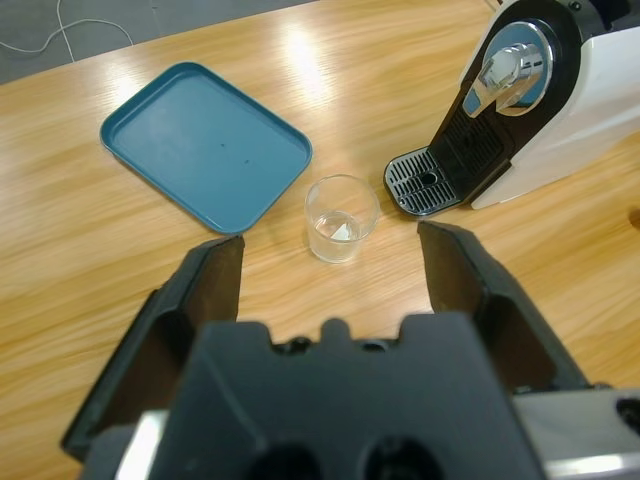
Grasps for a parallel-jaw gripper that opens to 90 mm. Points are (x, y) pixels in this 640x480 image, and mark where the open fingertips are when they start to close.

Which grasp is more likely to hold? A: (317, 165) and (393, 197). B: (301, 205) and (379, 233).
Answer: B

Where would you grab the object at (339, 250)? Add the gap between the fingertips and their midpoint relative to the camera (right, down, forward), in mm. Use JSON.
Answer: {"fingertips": [[301, 199], [382, 230]], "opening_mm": 89, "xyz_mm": [15, -46, 308]}

